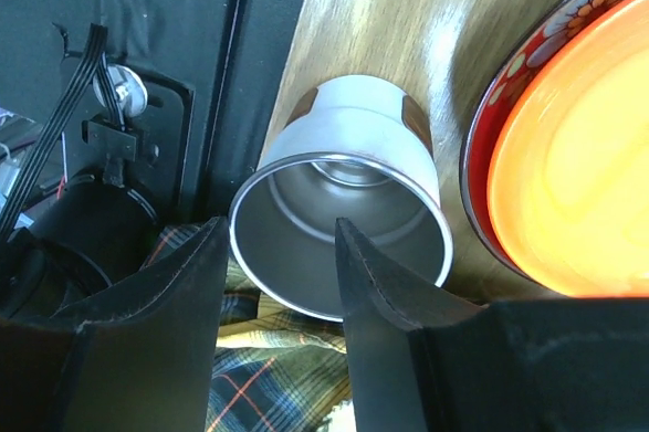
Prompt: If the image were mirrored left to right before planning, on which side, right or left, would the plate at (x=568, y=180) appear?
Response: Left

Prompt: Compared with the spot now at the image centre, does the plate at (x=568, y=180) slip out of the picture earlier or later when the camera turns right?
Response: Later

